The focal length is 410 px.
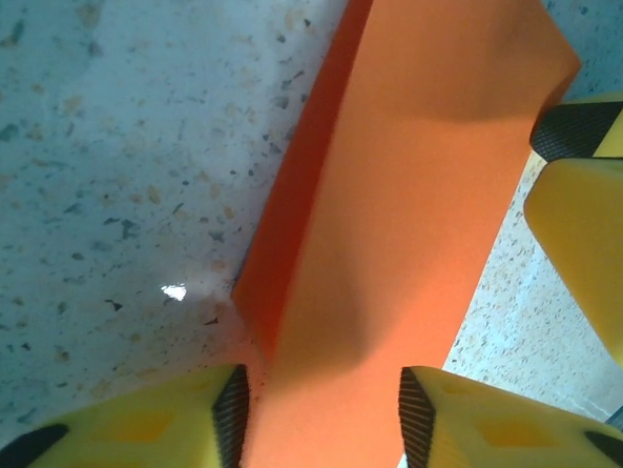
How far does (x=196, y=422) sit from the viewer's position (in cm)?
6.5

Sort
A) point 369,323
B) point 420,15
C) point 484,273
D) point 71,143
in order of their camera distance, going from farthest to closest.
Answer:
1. point 484,273
2. point 369,323
3. point 420,15
4. point 71,143

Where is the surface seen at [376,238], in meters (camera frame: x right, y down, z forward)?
(0.016, 0.001, 0.102)

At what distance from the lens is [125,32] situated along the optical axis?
61 mm

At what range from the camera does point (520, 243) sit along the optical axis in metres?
0.164

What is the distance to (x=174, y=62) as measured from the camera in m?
0.067

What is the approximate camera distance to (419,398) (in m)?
0.075

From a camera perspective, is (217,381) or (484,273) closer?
(217,381)

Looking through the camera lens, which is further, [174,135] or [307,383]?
[307,383]

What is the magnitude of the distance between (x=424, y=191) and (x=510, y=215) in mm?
60

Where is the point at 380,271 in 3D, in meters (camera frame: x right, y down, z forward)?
(0.018, 0.010, 0.108)

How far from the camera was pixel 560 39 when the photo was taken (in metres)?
0.121

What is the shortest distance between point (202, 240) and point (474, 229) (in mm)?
91

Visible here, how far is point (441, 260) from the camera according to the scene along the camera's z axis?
126mm

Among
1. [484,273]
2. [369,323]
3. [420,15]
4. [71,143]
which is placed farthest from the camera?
[484,273]

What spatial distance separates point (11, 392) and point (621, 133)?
0.170 m

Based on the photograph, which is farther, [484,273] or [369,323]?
[484,273]

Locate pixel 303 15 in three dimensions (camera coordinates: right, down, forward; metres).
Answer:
(-0.002, -0.041, 0.076)

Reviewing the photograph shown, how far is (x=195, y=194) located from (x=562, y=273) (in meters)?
0.076

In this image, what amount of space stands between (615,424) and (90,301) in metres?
0.682

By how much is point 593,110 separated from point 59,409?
0.532 ft

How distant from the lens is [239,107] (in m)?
0.076

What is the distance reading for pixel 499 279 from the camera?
0.166 meters
